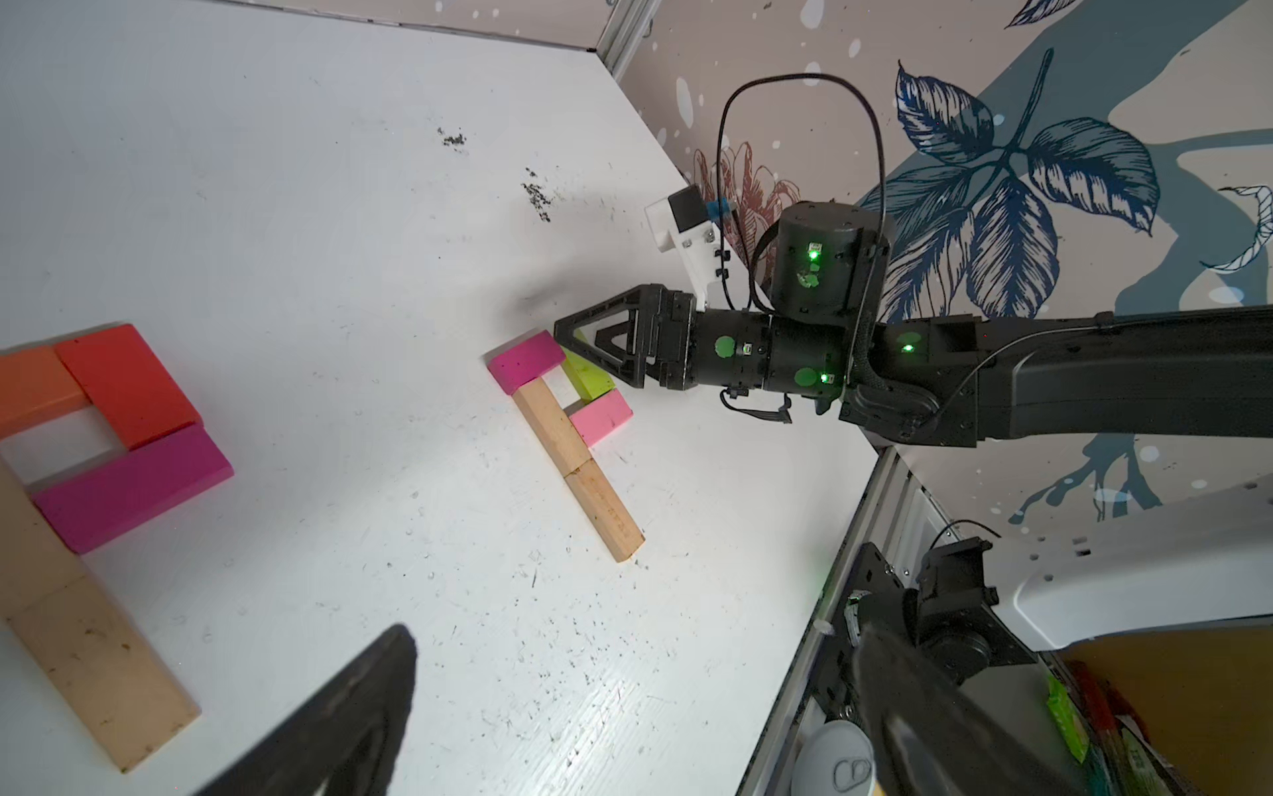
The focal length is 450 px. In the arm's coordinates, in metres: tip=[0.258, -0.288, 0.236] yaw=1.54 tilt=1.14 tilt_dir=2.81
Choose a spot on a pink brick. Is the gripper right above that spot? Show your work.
Pink brick: at (601, 414)
Spot straight below the gripper: (420, 680)
Gap right in the picture ≈ 0.098 m
Gap up in the picture ≈ 0.184 m
Picture right, in the arm's axes = (cos(yaw), sin(yaw)) = (cos(1.54), sin(1.54)) = (0.031, 1.000)
Picture up, in the arm's axes = (-sin(yaw), cos(yaw)) = (-1.000, 0.031)
Move = gap right · picture right + gap up · picture up = 0.098 · (0.031, 1.000) + 0.184 · (-1.000, 0.031) = (-0.181, 0.104) m
Goal = tip + move = (0.258, -0.288) + (-0.181, 0.104) = (0.077, -0.184) m
Distance to move = √((-0.181)² + 0.104²) = 0.209 m
Lined up (within 0.02 m)? 0.209 ≥ 0.02, so no
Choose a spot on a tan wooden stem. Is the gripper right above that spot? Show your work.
Tan wooden stem: at (579, 462)
Spot straight below the gripper: (420, 680)
Gap right in the picture ≈ 0.082 m
Gap up in the picture ≈ 0.139 m
Picture right, in the arm's axes = (cos(yaw), sin(yaw)) = (cos(1.54), sin(1.54)) = (0.031, 1.000)
Picture up, in the arm's axes = (-sin(yaw), cos(yaw)) = (-1.000, 0.031)
Move = gap right · picture right + gap up · picture up = 0.082 · (0.031, 1.000) + 0.139 · (-1.000, 0.031) = (-0.136, 0.086) m
Goal = tip + move = (0.258, -0.288) + (-0.136, 0.086) = (0.122, -0.202) m
Distance to move = √((-0.136)² + 0.086²) = 0.161 m
Lined up (within 0.02 m)? 0.161 ≥ 0.02, so no
